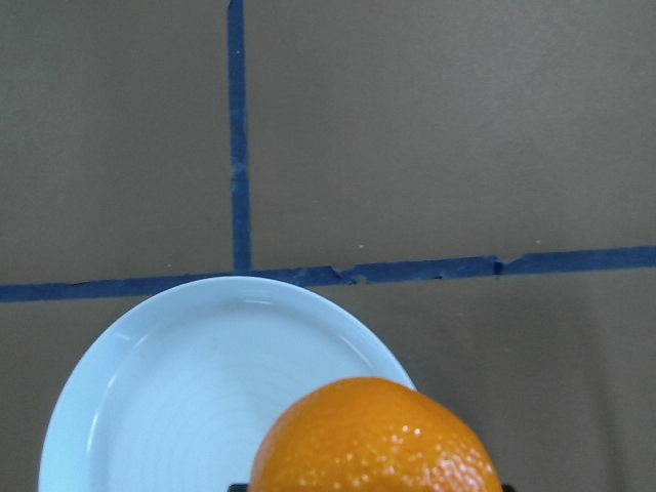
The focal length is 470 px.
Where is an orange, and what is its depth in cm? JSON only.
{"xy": [363, 435], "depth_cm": 14.3}
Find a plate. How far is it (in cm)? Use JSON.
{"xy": [169, 405], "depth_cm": 23.7}
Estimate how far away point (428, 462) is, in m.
0.137
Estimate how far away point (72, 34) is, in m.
0.292
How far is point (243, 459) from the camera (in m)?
0.227
